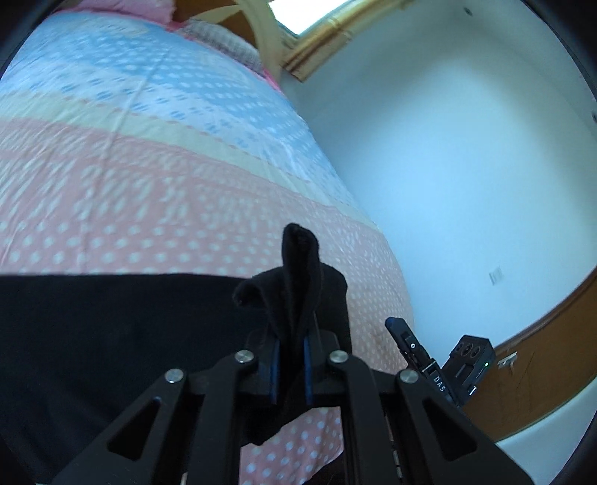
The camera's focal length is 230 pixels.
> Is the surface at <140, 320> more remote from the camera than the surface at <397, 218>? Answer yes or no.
No.
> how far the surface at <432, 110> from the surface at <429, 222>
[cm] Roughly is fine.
Just about 87 cm.
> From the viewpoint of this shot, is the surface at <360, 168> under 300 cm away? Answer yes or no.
Yes.
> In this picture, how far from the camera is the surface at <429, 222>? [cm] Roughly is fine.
It's roughly 121 cm from the lens.
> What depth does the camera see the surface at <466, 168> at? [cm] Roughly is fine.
Somewhere near 104 cm.
